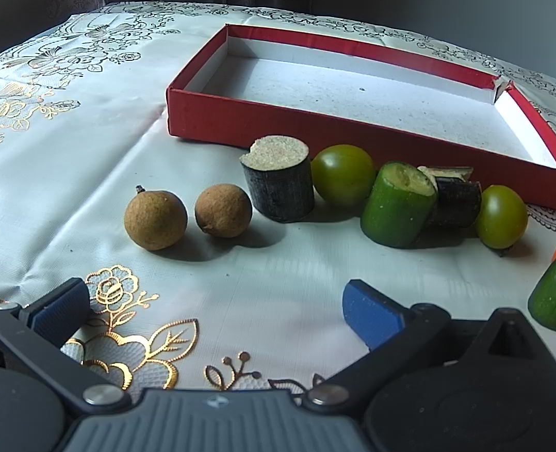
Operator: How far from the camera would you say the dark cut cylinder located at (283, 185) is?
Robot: 185 mm.
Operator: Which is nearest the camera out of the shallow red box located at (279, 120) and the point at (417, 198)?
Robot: The point at (417, 198).
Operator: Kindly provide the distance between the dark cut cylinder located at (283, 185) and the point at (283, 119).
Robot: 54 mm.
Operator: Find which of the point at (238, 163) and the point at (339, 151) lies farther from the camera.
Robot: The point at (238, 163).
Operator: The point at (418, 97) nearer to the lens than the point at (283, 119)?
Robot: No.
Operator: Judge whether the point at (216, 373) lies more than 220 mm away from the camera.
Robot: No.
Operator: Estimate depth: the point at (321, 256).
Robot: 183 mm.
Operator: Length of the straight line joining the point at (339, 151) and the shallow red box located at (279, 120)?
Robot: 44 mm.
